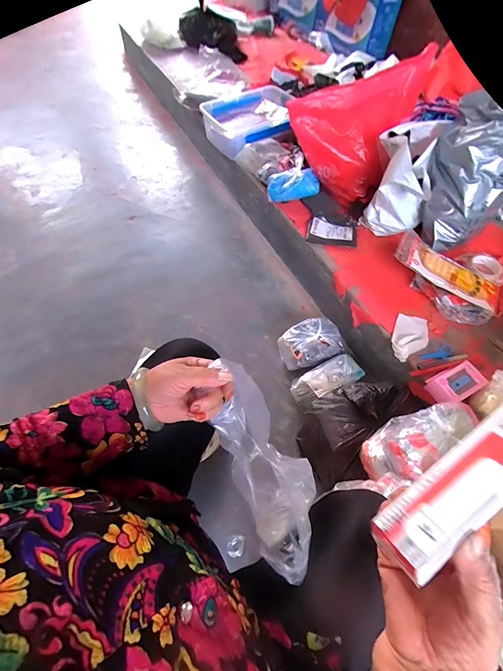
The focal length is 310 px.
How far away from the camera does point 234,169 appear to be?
1.201m

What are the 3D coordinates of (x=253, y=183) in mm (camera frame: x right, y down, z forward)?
(6, -527, 1090)

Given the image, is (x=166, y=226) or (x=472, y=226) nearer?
(x=472, y=226)

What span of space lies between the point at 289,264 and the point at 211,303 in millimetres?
309

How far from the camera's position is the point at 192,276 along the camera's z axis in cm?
113.4

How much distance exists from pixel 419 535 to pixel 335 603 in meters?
0.200

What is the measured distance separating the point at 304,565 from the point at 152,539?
0.159 m

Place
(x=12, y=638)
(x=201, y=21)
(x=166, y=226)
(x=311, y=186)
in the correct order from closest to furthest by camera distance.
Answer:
(x=12, y=638)
(x=311, y=186)
(x=166, y=226)
(x=201, y=21)

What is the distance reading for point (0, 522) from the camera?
20.5cm

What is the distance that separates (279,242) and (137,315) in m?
0.548

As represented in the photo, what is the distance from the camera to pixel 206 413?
1.178ft

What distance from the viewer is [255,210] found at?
45.69 inches

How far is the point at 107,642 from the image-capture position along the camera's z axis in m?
0.169

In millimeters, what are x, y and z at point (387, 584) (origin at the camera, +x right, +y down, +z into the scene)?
(110, 201, 253)

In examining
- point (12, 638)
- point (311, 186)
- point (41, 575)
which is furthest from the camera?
point (311, 186)

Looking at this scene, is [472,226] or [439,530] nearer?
[439,530]

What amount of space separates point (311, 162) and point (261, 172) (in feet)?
0.596

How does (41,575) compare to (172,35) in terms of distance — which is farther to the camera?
(172,35)

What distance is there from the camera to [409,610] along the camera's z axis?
0.237 meters

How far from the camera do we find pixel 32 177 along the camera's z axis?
144.3cm

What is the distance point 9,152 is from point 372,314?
1.868 m

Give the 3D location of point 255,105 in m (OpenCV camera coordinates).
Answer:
(0.016, -0.929, 1.265)

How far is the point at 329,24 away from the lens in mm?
1684
